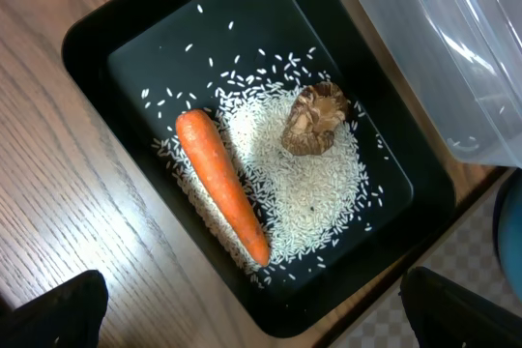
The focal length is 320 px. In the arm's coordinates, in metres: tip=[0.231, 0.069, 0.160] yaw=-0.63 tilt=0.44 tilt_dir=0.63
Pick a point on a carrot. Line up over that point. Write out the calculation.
Carrot: at (198, 134)
Where the gripper would land: (226, 211)
Offset right in the image ~ -0.021 m
Offset up in the image ~ 0.056 m
Image right, in the arm's axes = (cos(yaw), sin(yaw)) = (cos(-0.63), sin(-0.63)) = (0.808, -0.589)
Image up, in the arm's axes = (-sin(yaw), cos(yaw)) = (0.589, 0.808)
Move = offset right * image right + offset up * image up = -0.021 * (0.808, -0.589) + 0.056 * (0.589, 0.808) = (0.016, 0.058) m
New position = tip + move = (0.231, 0.069) + (0.016, 0.058) = (0.247, 0.127) m
Length of the move = sqrt(0.016**2 + 0.058**2) = 0.060 m
Lined up before the move (within 0.02 m)? 0.060 >= 0.02, so no
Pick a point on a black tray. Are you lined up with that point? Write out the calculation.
Black tray: at (125, 57)
Where the gripper would land: (226, 211)
Offset right in the image ~ -0.080 m
Offset up in the image ~ 0.118 m
Image right, in the arm's axes = (cos(yaw), sin(yaw)) = (cos(-0.63), sin(-0.63)) = (0.808, -0.589)
Image up, in the arm's axes = (-sin(yaw), cos(yaw)) = (0.589, 0.808)
Move = offset right * image right + offset up * image up = -0.080 * (0.808, -0.589) + 0.118 * (0.589, 0.808) = (0.005, 0.142) m
New position = tip + move = (0.231, 0.069) + (0.005, 0.142) = (0.236, 0.211) m
Length of the move = sqrt(0.005**2 + 0.142**2) = 0.142 m
Lined up (within 0.02 m)? 0.142 >= 0.02, so no
